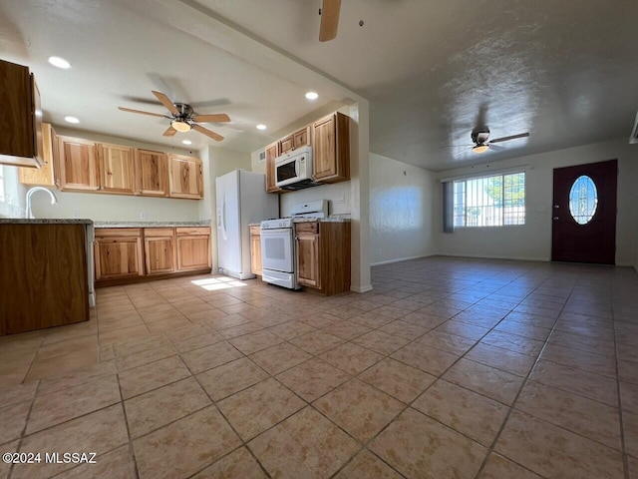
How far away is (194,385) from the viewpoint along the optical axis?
1324mm

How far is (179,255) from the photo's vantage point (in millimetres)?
4559

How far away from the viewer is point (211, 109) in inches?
135

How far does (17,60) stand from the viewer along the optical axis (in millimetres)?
2398

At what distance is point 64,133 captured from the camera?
13.2 feet

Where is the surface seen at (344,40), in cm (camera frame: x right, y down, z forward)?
(21, -166, 218)

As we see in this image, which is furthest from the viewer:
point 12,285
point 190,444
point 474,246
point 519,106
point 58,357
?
point 474,246

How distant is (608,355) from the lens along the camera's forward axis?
5.11 ft

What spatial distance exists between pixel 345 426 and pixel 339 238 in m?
2.25

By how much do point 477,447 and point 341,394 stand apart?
551mm

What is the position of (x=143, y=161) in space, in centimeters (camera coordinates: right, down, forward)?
(-305, -136, 451)

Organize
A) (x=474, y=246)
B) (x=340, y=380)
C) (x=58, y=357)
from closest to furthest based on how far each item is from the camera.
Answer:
(x=340, y=380) → (x=58, y=357) → (x=474, y=246)

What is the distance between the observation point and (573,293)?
2969mm

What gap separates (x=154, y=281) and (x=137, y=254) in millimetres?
511

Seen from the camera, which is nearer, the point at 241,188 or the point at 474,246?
the point at 241,188

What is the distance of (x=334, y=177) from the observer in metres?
3.17

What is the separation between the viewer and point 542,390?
124 cm

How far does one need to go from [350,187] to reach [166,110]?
267 cm

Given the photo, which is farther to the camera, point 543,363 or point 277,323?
point 277,323

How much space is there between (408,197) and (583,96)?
136 inches

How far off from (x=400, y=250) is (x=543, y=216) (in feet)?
10.2

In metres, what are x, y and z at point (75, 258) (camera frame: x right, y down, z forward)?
(-2.15, 0.17, 2.29)
